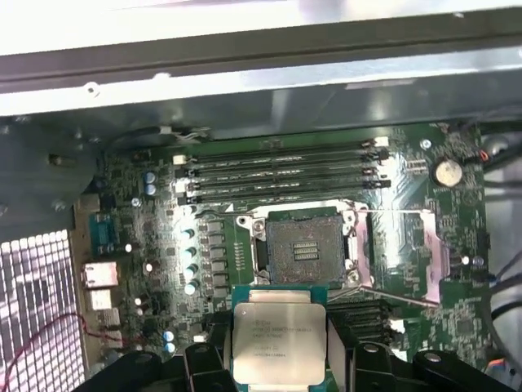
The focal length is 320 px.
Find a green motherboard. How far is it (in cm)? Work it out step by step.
Location: (372, 212)
Edge pixels: (93, 242), (487, 246)
Size in the image = sqrt((487 - 93)**2 + (246 - 242)**2) = 394 px
Actual size ~ 30.7 cm
Depth = focal length * actual size / size in the image = 320 * 30.7 / 394 = 24.9 cm
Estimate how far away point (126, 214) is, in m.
0.26
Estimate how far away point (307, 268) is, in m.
0.25
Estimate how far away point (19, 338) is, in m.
0.17
